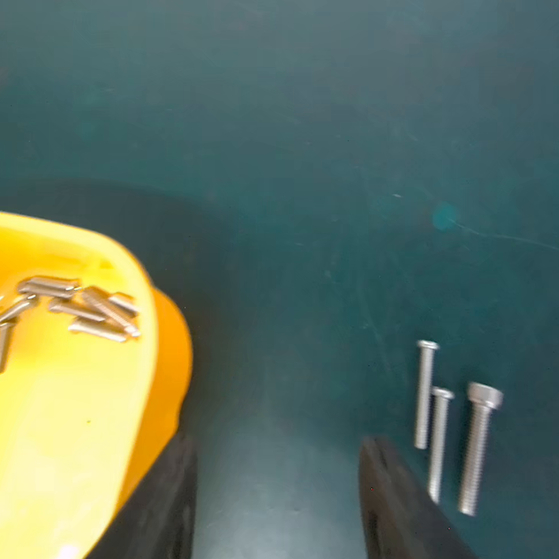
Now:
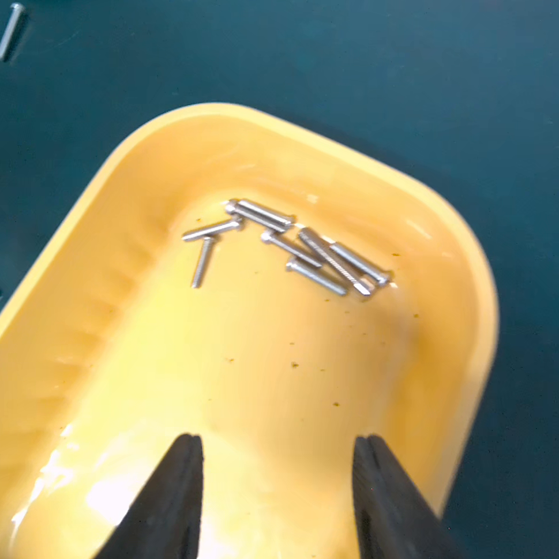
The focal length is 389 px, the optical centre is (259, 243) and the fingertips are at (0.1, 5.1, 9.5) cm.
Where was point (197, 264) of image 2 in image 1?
out of view
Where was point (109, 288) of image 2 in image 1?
out of view
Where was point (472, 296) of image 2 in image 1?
[171, 320]
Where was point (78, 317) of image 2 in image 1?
out of view
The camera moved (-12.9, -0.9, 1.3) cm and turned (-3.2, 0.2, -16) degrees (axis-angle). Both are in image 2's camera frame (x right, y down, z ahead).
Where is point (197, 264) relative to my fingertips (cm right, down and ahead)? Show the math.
In image 1: out of view, so can't triangulate
Depth ≈ 22.1 cm
Right of the camera = (x - centre x) × depth / focal length = (197 - 259) × 22.1 / 389 = -3.5 cm
Down from the camera = (y - centre y) × depth / focal length = (264 - 243) × 22.1 / 389 = 1.2 cm
From the fingertips = (right, down, depth) - fingertips = (-3.5, 1.2, 22.1) - (0.1, 5.1, 9.5) = (-3.6, -3.9, 12.6) cm
Between the fingers? no
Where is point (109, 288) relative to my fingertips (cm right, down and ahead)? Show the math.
In image 1: out of view, so can't triangulate
Depth ≈ 20.2 cm
Right of the camera = (x - centre x) × depth / focal length = (109 - 259) × 20.2 / 389 = -7.8 cm
Down from the camera = (y - centre y) × depth / focal length = (288 - 243) × 20.2 / 389 = 2.3 cm
From the fingertips = (right, down, depth) - fingertips = (-7.8, 2.3, 20.2) - (0.1, 5.1, 9.5) = (-7.9, -2.8, 10.7) cm
Between the fingers? no
